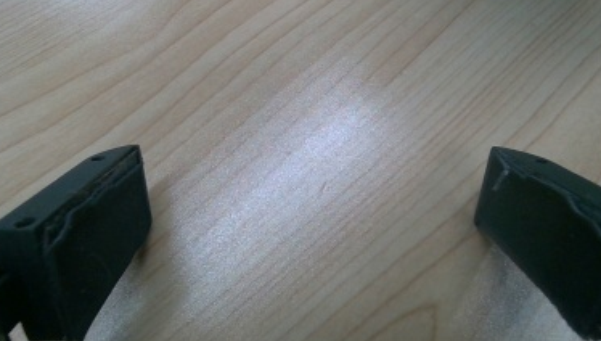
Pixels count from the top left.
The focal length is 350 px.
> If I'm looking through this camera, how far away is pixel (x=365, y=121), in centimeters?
Approximately 11.1cm.
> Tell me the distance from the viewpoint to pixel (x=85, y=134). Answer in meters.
It's roughly 0.105m from the lens.
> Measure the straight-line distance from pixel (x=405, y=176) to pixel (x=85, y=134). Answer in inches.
They're about 3.9in apart.
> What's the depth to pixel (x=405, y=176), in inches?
Roughly 4.1in.
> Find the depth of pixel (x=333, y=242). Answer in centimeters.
Looks like 9.6cm.
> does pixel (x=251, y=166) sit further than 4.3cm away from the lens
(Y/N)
Y
